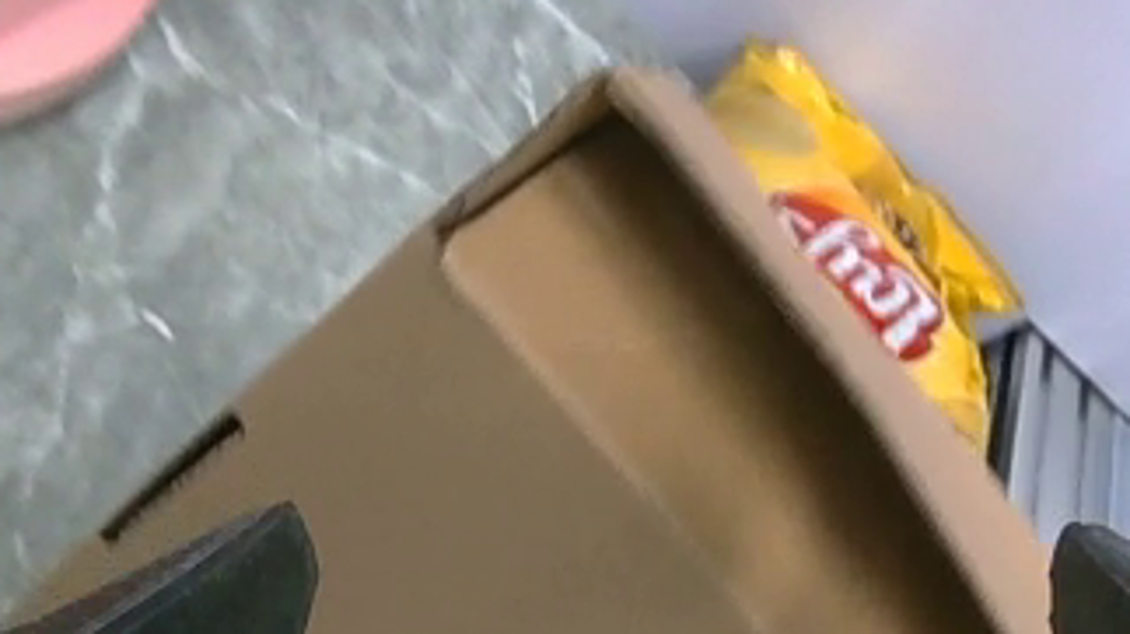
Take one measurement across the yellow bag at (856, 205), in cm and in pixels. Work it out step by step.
Physical size ≈ 15.4 cm
Opposite edges: (736, 65), (977, 347)
Apparent size = √((977 - 736)² + (347 - 65)²) = 371 px
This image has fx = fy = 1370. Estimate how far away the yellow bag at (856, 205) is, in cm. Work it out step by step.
Distance = focal length × physical size / apparent size = 1370 × 15.4 / 371 = 56.9 cm
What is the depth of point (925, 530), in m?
0.207
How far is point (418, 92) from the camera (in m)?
0.452
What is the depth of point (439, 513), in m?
0.204
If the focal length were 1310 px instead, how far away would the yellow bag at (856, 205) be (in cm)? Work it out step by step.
Distance = focal length × physical size / apparent size = 1310 × 15.4 / 371 = 54.4 cm
